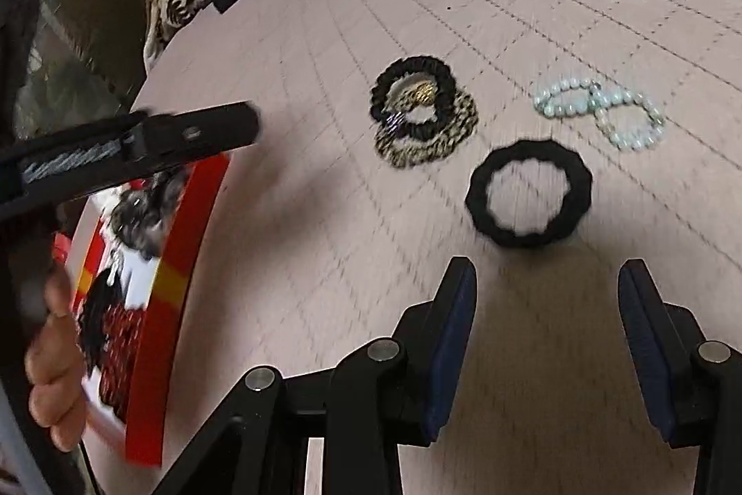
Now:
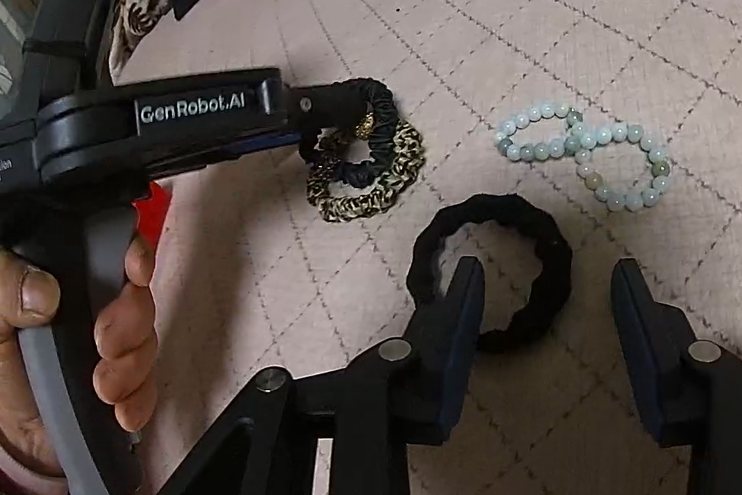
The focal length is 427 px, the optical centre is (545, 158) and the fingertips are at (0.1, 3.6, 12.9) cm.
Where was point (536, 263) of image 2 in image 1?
[565, 185]
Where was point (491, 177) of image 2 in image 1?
[531, 129]
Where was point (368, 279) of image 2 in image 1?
[429, 208]
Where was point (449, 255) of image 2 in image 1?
[497, 186]
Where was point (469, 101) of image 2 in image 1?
[513, 77]
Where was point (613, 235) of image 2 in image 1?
[622, 167]
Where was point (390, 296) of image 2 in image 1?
[447, 220]
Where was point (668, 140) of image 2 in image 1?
[663, 103]
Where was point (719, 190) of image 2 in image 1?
[700, 137]
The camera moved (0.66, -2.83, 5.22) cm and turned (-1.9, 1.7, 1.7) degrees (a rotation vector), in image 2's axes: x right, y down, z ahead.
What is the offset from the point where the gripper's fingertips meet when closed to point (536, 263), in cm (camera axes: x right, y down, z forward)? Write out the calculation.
Same point in image 1: (565, 185)
Lens distortion: small
Corrected for the turn = (565, 185) rotated by (1.9, -1.7, -1.7) degrees = (553, 170)
Disparity in y = 170 - 263 = -93 px
Pixels from centre = 170 - 158 = 12 px
Depth = (focal length * move down - pixels from centre * move ahead) / disparity = (427 * (-2.83) - 12 * 5.22) / (-93) = (-1208.41 - 62.64) / (-93) = -1271.05 / (-93) = 13.7 cm
Right of the camera = (x - centre x) * depth / focal length = (536 - 545) * 13.7 / 427 = -0.3 cm
Down from the camera = (y - centre y) * depth / focal length = (263 - 158) * 13.7 / 427 = 3.4 cm
Offset = (right, down, depth) - fingertips = (-0.3, 3.4, 13.7) - (0.1, 3.6, 12.9) = (-0.4, -0.2, 0.8) cm
Is that point where the fingertips would close? maybe
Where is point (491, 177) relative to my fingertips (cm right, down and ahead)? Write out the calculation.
Same point in image 1: (531, 129)
Lens distortion: small
Corrected for the turn = (531, 129) rotated by (1.9, -1.7, -1.7) degrees = (517, 115)
Disparity in y = 115 - 177 = -62 px
Pixels from centre = 115 - 158 = -43 px
Depth = (focal length * move down - pixels from centre * move ahead) / disparity = (427 * (-2.83) - (-43) * 5.22) / (-62) = (-1208.41 - (-224.46)) / (-62) = -983.95 / (-62) = 15.9 cm
Right of the camera = (x - centre x) * depth / focal length = (491 - 545) * 15.9 / 427 = -2.0 cm
Down from the camera = (y - centre y) * depth / focal length = (177 - 158) * 15.9 / 427 = 0.7 cm
Offset = (right, down, depth) - fingertips = (-2.0, 0.7, 15.9) - (0.1, 3.6, 12.9) = (-2.1, -2.9, 3.0) cm
Is that point where the fingertips would close? no
